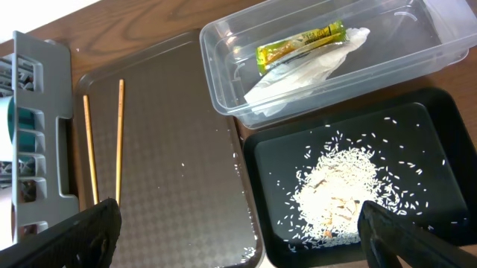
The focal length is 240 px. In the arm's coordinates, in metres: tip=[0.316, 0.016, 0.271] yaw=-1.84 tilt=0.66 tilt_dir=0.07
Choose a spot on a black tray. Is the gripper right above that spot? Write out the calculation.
Black tray: at (436, 141)
Going straight down, the gripper lands at: (283, 190)
Offset right in the image ≈ 0.204 m
Offset up in the image ≈ 0.066 m
Image right, in the arm's axes = (cos(yaw), sin(yaw)) = (cos(-1.84), sin(-1.84)) = (-0.266, -0.964)
Image up, in the arm's axes = (-sin(yaw), cos(yaw)) = (0.964, -0.266)
Move = offset right × image right + offset up × image up = 0.204 × (-0.266, -0.964) + 0.066 × (0.964, -0.266) = (0.009, -0.214) m
Goal = tip + move = (0.316, 0.016) + (0.009, -0.214) = (0.325, -0.198) m
Distance to move = √(0.009² + (-0.214)²) = 0.214 m
Lined up (within 0.02 m)? 0.214 ≥ 0.02, so no
